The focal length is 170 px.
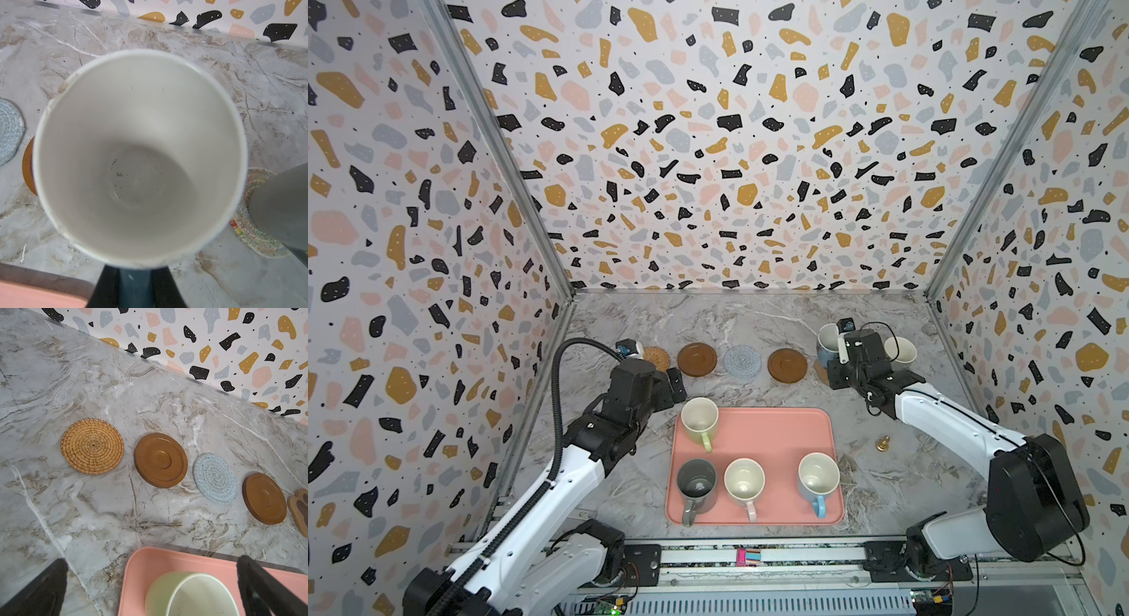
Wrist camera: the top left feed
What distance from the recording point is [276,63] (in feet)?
1.159

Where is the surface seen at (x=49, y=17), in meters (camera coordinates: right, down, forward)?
(-0.201, -0.246, 0.311)

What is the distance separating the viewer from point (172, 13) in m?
0.363

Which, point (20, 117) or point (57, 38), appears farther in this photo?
point (57, 38)

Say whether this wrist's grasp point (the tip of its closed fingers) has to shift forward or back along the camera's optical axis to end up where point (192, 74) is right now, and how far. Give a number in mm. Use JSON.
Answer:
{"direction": "back", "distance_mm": 24}

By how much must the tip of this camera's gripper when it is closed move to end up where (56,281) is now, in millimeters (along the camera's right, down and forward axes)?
(-98, 84, 89)

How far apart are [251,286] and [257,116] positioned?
0.227 metres

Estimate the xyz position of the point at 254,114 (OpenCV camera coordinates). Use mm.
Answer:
(163, -62, 304)

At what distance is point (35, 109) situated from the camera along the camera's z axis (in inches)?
9.63

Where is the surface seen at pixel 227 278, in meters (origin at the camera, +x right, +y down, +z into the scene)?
(0.085, 0.137, 0.215)

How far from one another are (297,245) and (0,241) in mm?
317

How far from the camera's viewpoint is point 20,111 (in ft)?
0.786

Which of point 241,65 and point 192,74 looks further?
point 241,65

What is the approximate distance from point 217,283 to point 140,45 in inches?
14.19

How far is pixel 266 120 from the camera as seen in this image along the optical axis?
30.3cm

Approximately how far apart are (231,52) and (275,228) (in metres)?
0.297

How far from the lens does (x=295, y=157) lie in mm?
287

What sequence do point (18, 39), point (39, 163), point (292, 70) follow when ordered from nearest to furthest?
point (39, 163) → point (18, 39) → point (292, 70)

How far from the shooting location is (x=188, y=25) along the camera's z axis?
0.381 m

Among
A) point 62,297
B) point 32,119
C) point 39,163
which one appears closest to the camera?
point 39,163

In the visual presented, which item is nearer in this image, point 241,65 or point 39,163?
point 39,163

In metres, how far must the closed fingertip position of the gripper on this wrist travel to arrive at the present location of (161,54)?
0.091

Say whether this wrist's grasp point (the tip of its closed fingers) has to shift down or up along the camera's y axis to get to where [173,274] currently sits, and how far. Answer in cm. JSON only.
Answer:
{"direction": "down", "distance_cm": 8.2}

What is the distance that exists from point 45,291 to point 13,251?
59 mm

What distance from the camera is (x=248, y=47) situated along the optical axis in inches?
14.08

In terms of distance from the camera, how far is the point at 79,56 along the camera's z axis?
0.953 ft

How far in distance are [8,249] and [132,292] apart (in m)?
0.210
